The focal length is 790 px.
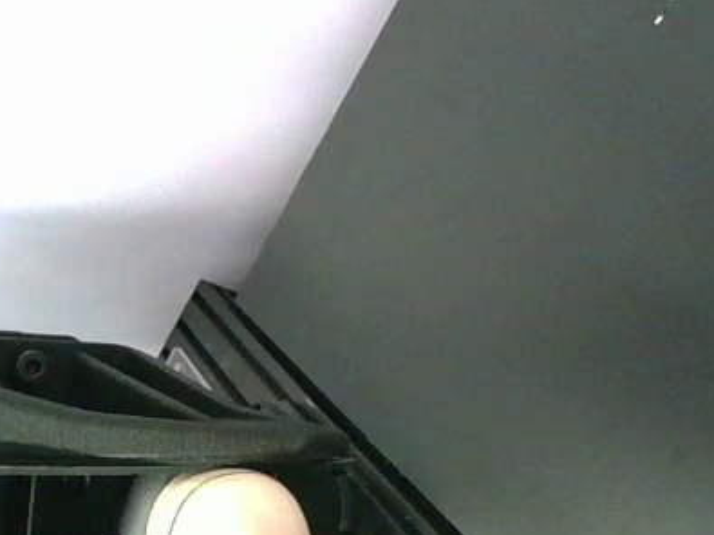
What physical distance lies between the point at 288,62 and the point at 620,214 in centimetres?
35.8

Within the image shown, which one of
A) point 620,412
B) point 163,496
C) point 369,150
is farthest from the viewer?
point 369,150

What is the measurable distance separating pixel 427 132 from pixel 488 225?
11.2 cm

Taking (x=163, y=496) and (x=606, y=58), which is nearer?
(x=163, y=496)

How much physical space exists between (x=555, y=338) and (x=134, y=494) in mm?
302

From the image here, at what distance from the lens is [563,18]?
50.1 centimetres

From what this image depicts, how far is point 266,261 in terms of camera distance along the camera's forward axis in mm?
677

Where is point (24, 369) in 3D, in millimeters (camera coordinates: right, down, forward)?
(-67, 21, 172)

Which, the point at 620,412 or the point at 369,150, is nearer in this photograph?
the point at 620,412

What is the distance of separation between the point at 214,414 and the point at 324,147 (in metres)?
0.517

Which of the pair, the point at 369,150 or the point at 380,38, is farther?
the point at 380,38

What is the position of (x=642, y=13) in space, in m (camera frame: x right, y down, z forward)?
(0.171, -0.152, 0.448)

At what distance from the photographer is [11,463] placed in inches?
5.49

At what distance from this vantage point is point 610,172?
1.403 feet

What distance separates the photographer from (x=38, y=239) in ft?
2.196

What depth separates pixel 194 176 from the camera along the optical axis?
690mm

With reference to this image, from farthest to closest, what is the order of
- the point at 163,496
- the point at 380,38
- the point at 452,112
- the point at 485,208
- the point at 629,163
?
1. the point at 380,38
2. the point at 452,112
3. the point at 485,208
4. the point at 629,163
5. the point at 163,496

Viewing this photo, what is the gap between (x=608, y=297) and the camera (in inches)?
15.77

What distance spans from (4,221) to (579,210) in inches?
17.84

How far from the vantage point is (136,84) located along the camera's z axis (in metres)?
0.637

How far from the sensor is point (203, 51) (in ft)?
2.111

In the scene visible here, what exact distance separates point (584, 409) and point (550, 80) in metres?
0.217

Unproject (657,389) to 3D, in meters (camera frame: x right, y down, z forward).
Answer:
(0.145, 0.059, 0.361)
